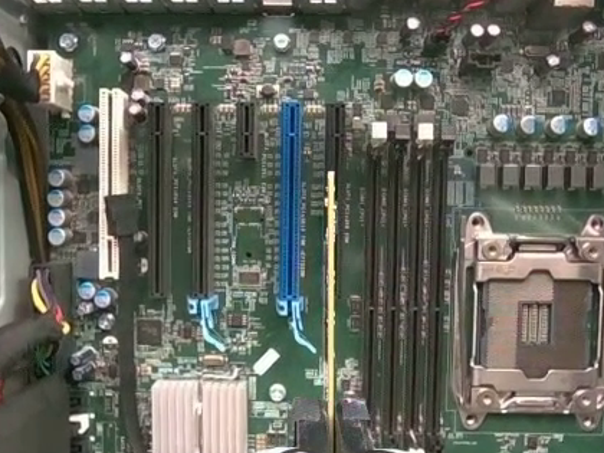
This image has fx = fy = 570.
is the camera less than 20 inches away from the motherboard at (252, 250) yes
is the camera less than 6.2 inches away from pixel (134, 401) no
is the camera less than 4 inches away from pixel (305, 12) no
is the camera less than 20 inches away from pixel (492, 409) yes
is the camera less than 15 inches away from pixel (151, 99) yes
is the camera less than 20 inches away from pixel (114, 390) yes
